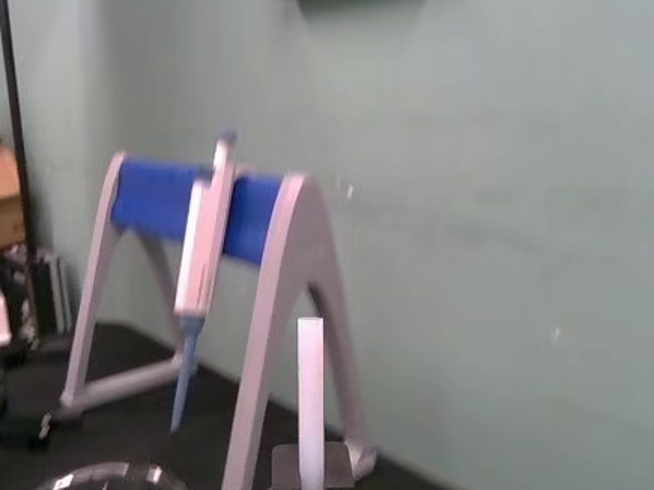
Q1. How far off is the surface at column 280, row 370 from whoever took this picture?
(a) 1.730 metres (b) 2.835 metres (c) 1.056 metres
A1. (c)

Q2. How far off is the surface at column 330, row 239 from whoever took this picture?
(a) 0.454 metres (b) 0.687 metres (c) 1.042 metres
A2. (a)

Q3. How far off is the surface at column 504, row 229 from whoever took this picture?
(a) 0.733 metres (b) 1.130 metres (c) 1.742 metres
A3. (a)

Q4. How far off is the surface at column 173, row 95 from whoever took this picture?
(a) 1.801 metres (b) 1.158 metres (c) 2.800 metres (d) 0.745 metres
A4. (b)

